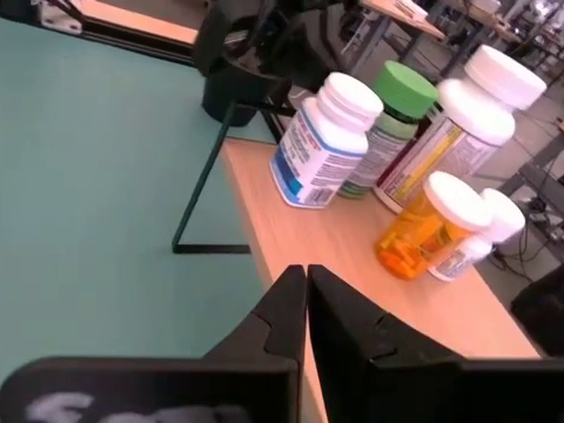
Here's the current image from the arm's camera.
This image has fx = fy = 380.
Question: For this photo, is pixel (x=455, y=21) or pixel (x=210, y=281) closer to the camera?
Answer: pixel (x=210, y=281)

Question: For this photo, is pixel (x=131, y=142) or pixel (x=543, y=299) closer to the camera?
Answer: pixel (x=131, y=142)

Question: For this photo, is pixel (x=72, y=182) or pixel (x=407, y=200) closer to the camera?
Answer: pixel (x=407, y=200)

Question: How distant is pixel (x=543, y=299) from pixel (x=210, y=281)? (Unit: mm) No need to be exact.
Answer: 2257

